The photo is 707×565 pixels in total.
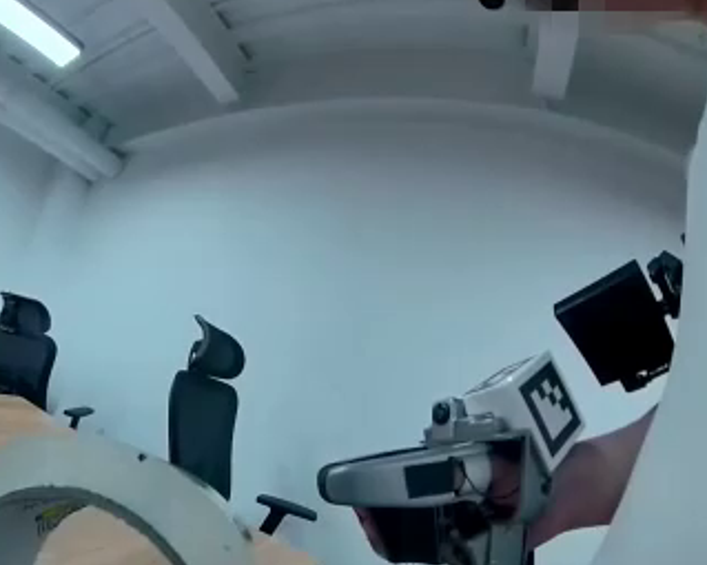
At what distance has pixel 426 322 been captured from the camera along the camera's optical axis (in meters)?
1.43

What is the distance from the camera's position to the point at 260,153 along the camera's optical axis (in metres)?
1.92

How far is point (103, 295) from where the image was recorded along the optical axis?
5.784ft

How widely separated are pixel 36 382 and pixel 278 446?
1.16 m

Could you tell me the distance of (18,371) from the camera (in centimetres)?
96.2

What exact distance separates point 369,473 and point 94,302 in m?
2.29

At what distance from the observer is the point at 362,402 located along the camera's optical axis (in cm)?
133.2

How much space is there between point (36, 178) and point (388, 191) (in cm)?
264.5

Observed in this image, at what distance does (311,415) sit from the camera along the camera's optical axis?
1.33 meters

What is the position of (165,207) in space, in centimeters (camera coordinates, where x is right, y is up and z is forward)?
(-110.4, 53.3, 191.6)

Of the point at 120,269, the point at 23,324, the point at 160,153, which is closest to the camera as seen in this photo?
the point at 23,324

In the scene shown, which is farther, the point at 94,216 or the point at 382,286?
the point at 94,216

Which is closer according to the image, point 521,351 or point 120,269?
point 521,351

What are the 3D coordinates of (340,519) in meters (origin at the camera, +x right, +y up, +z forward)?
(0.007, -0.930, 1.146)

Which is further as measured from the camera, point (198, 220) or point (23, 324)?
point (198, 220)

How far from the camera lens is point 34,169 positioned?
6.534 ft

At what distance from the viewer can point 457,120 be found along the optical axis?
5.877 ft

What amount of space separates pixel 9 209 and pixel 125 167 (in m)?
1.00

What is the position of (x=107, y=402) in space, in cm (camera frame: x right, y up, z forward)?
(-138.4, -62.1, 147.1)

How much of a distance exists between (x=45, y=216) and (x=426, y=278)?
105.45 inches

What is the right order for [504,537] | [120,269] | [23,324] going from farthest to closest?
[120,269] > [23,324] > [504,537]

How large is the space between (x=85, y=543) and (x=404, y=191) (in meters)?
1.71

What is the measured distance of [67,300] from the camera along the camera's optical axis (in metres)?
1.82
